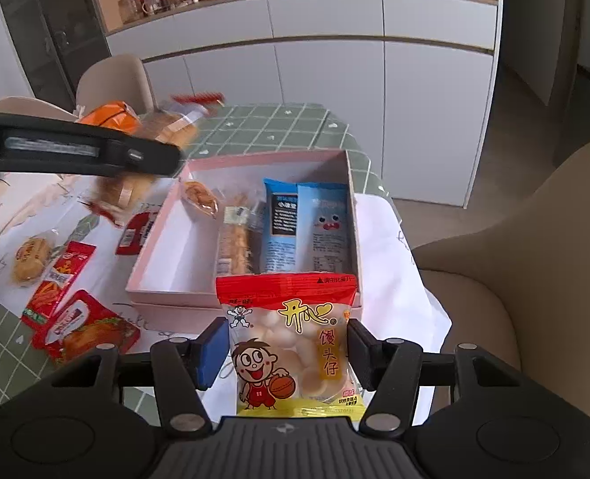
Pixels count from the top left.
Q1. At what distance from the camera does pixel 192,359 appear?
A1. That's 9.7 centimetres.

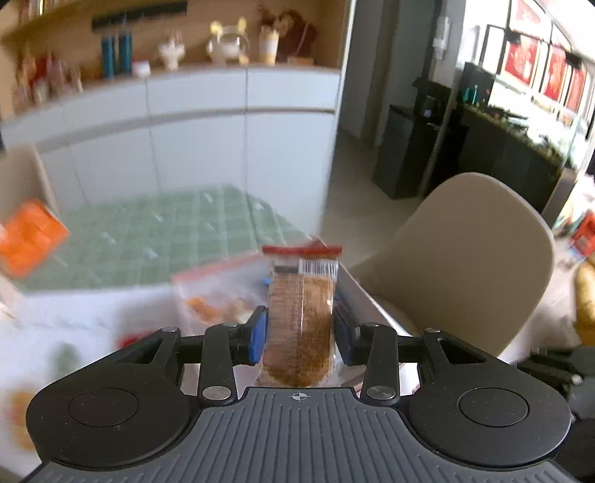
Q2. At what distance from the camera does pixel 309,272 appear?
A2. That's 14.9 centimetres.

